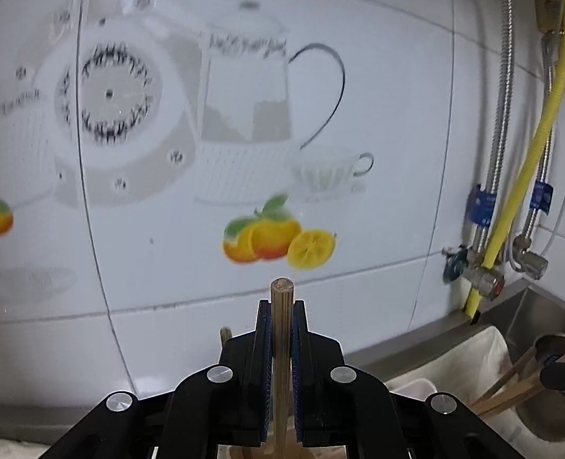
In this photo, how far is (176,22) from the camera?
17.4 centimetres

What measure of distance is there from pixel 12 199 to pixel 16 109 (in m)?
0.063

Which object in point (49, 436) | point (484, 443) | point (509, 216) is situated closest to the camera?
point (484, 443)

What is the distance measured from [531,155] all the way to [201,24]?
371 mm

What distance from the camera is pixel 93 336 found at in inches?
9.03

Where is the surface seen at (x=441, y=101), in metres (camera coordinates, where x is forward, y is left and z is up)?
(0.279, -0.157, 0.127)

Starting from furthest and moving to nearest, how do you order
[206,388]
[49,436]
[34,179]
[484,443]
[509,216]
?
[509,216] > [49,436] > [34,179] > [206,388] > [484,443]

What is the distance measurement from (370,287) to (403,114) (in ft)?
0.573

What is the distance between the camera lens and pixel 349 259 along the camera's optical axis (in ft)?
0.990

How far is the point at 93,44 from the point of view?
0.159 meters

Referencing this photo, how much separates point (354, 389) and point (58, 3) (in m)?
0.257

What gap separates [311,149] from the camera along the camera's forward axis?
246mm

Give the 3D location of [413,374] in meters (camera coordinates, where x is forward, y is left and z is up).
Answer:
(0.377, -0.173, -0.193)

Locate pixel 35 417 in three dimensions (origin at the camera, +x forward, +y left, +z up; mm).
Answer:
(212, 245, -188)

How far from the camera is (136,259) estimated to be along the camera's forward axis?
0.223 meters

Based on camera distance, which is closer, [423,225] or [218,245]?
[218,245]

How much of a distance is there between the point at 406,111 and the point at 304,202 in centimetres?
12.8

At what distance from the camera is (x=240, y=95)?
21.1 cm

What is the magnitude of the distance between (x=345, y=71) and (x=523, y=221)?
35.8cm

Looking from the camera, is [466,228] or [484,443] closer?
[484,443]

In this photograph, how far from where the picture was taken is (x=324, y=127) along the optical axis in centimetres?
24.3

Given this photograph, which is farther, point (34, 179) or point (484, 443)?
point (34, 179)

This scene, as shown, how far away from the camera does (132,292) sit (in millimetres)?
231
